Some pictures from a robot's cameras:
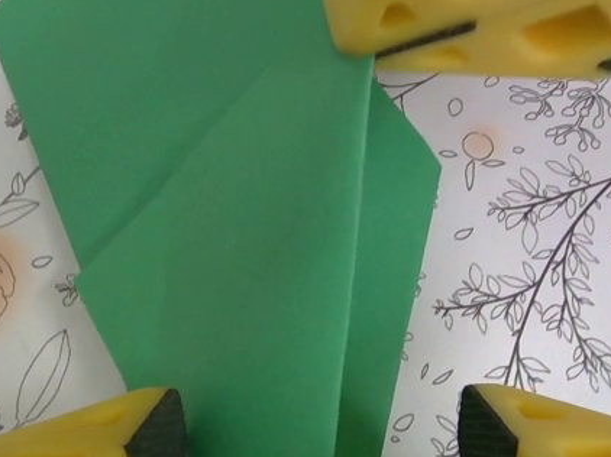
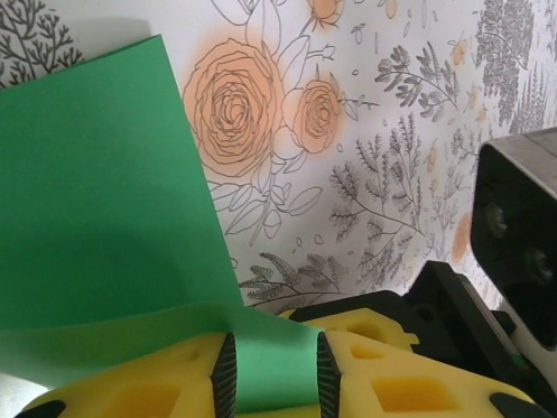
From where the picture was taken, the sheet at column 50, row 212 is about 9 cm away.
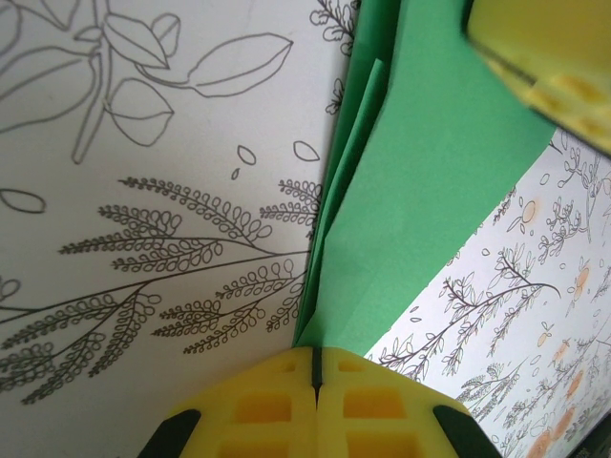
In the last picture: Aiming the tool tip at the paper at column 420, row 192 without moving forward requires 3 cm right and 4 cm up.
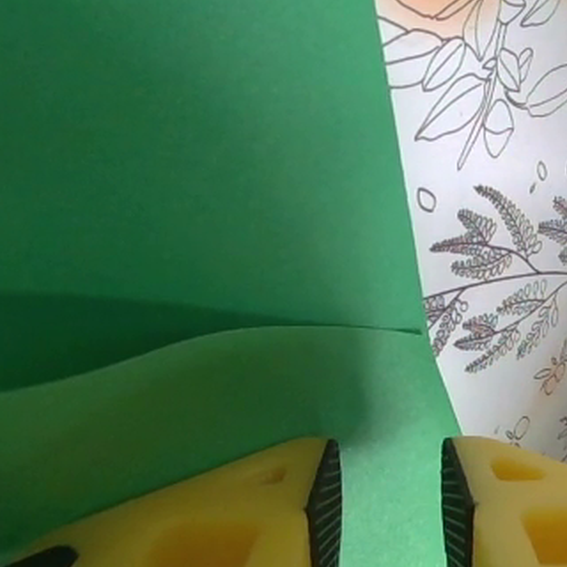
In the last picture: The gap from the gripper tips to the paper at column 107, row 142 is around 6 cm.
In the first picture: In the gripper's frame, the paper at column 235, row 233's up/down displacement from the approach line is 2 cm up.
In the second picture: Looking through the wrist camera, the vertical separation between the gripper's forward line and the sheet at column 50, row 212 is 3 cm up.
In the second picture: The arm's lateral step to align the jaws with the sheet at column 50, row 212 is 5 cm left.
